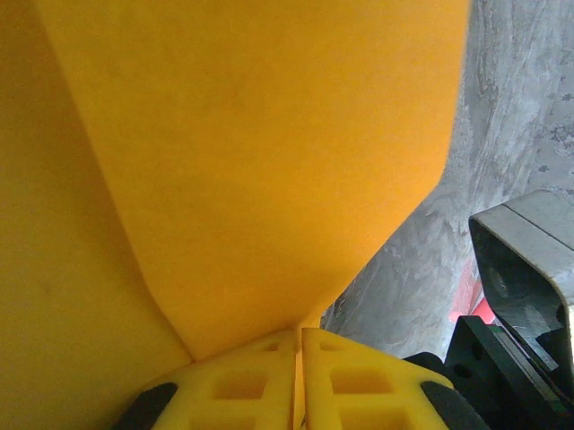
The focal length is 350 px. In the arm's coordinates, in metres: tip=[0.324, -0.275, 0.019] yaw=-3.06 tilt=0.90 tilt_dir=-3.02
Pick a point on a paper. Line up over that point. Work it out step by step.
Paper: at (224, 161)
Going straight down, the gripper lands at: (279, 338)
Offset right in the picture ~ -0.015 m
Offset up in the picture ~ 0.052 m
Picture right, in the arm's axes = (cos(yaw), sin(yaw)) = (cos(-3.06), sin(-3.06)) = (-0.997, -0.082)
Picture up, in the arm's axes = (-sin(yaw), cos(yaw)) = (0.082, -0.997)
Move = offset right * picture right + offset up * picture up = -0.015 * (-0.997, -0.082) + 0.052 * (0.082, -0.997) = (0.019, -0.051) m
Goal = tip + move = (0.324, -0.275) + (0.019, -0.051) = (0.343, -0.326) m
Length of the move = sqrt(0.019**2 + (-0.051)**2) = 0.054 m
Lined up to begin with (within 0.02 m)? 0.054 >= 0.02, so no
